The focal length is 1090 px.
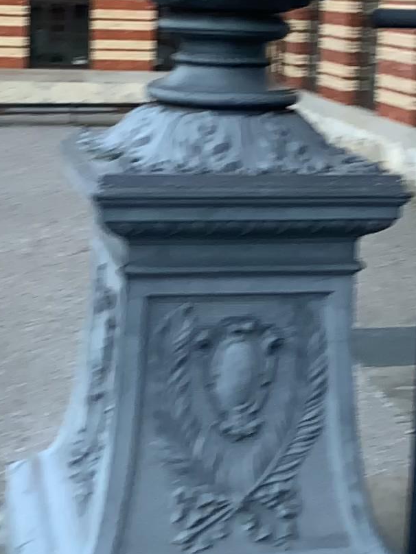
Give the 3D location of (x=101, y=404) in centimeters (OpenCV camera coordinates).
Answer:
(-16, 19, 168)

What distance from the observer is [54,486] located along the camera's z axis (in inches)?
68.5

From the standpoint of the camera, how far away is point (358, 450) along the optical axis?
1986mm

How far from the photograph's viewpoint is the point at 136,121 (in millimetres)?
1627

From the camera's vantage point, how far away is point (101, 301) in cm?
168

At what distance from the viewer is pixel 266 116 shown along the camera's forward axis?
65.7 inches

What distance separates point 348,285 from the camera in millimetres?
1720

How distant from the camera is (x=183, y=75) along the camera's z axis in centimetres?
167

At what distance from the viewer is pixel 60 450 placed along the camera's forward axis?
5.77 ft

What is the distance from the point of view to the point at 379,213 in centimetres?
161
